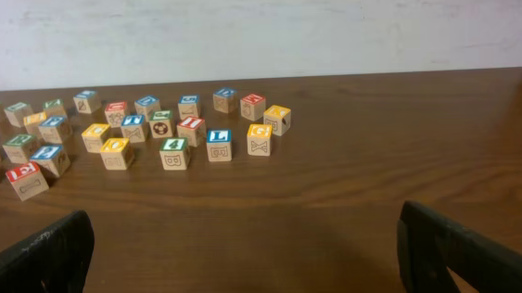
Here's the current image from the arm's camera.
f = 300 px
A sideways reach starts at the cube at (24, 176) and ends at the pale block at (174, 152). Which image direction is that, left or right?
right
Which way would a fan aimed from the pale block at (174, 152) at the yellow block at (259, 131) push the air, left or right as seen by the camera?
right
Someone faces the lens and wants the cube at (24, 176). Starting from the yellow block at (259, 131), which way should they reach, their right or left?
right
